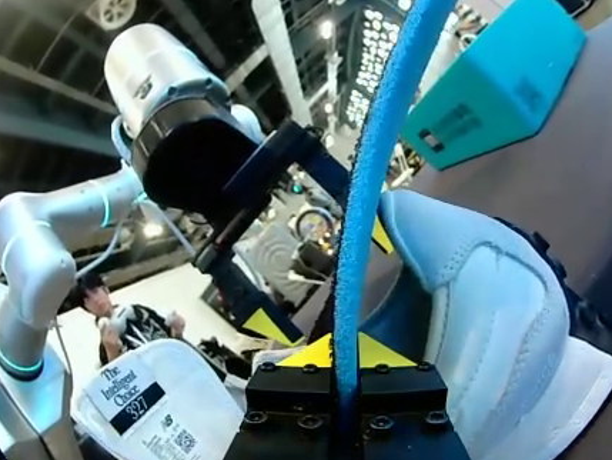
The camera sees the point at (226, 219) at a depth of 8.6 inches.
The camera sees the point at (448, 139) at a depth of 18.7 inches.
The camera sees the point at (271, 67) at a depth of 244.7 inches.
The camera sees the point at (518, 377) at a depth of 2.9 inches.
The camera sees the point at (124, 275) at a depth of 190.9 inches.
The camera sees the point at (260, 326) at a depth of 7.7 inches.
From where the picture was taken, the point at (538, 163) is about 9.5 inches away.
